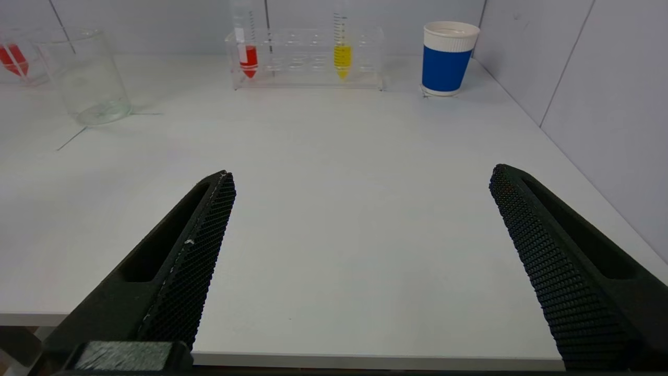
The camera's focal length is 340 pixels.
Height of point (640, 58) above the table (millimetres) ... 118
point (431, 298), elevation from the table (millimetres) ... 0
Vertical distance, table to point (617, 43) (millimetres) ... 121
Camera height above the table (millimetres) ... 212
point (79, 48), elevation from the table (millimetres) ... 96
